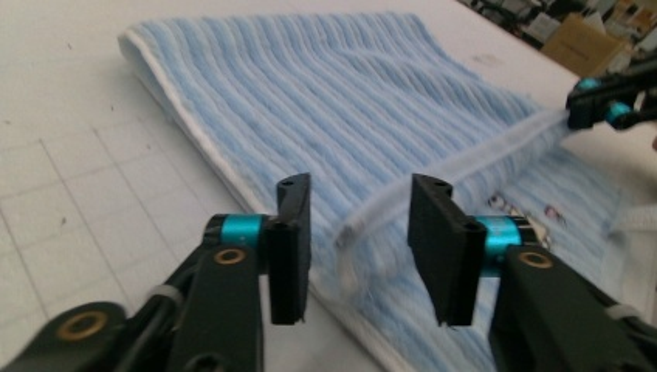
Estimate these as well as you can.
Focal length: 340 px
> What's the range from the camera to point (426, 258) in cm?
Roughly 8.8 centimeters.
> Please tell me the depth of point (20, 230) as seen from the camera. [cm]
Roughly 11.6 centimeters.
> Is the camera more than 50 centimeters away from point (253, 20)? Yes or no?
No.
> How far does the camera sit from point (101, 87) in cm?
Roughly 17.2 centimeters.
